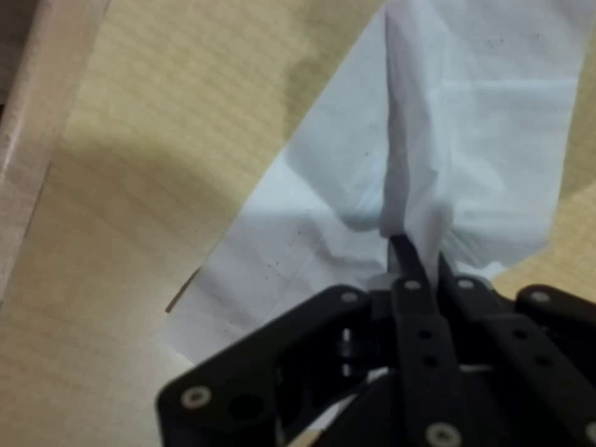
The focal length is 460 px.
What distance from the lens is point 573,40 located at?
142 millimetres

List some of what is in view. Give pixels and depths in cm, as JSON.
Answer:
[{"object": "tissue", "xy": [355, 180], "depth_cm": 15.9}]

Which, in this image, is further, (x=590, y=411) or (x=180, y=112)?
(x=180, y=112)

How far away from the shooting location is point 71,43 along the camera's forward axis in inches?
5.83

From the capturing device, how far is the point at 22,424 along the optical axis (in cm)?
19.7

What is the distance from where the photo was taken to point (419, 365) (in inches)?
3.43

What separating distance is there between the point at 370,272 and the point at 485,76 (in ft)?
0.26

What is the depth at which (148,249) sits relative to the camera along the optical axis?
0.17 m

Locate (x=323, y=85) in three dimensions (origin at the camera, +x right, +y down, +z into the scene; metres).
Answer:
(0.009, -0.045, 0.150)

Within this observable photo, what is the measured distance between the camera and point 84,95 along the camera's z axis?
153 millimetres

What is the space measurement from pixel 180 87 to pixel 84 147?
1.53 inches

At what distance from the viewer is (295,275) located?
17.2 centimetres

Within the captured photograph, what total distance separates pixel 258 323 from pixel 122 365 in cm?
5.8

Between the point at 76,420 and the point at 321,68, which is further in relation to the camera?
the point at 76,420

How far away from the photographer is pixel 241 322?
0.18m

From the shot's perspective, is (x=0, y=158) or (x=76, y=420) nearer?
(x=0, y=158)

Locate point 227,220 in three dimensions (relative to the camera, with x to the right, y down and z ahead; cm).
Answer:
(-2.5, -0.1, 16.6)

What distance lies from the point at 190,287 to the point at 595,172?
0.15 m
